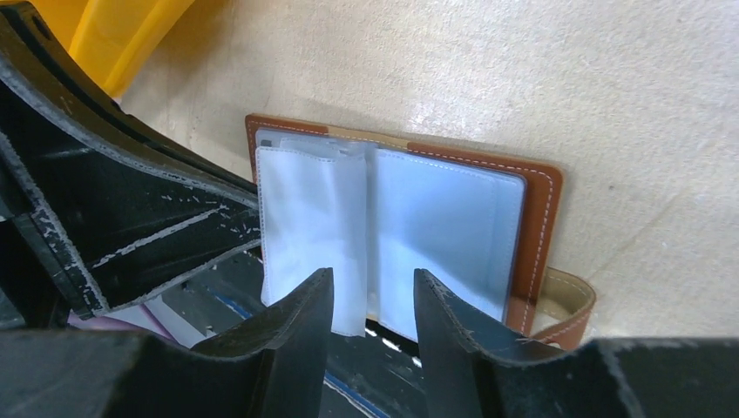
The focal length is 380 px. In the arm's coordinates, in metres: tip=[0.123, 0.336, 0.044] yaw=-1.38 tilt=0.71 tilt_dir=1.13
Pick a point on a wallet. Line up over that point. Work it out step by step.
Wallet: at (383, 205)
Going straight down, the gripper lands at: (406, 253)
Offset right in the image ≈ -0.012 m
Offset up in the image ≈ 0.022 m
Image right, in the arm's axes = (cos(yaw), sin(yaw)) = (cos(-1.38), sin(-1.38)) = (0.190, -0.982)
Image up, in the arm's axes = (-sin(yaw), cos(yaw)) = (0.982, 0.190)
Move = offset right × image right + offset up × image up = -0.012 × (0.190, -0.982) + 0.022 × (0.982, 0.190) = (0.019, 0.016) m
Target = tip + move = (0.123, 0.336) + (0.019, 0.016) = (0.142, 0.352) m
Distance to move = √(0.019² + 0.016²) = 0.025 m
Lined up before the move (within 0.02 m)? 0.025 ≥ 0.02, so no
